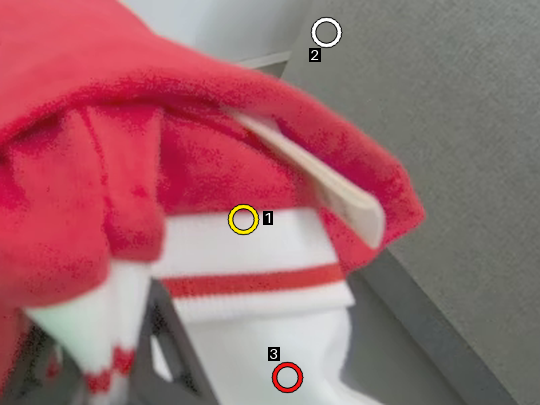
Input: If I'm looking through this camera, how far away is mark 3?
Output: Approximately 11.8 centimetres.
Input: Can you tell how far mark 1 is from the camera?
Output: Approximately 11.5 centimetres.
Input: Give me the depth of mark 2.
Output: Approximately 57.4 centimetres.
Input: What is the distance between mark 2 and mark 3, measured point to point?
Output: Approximately 48.8 centimetres.
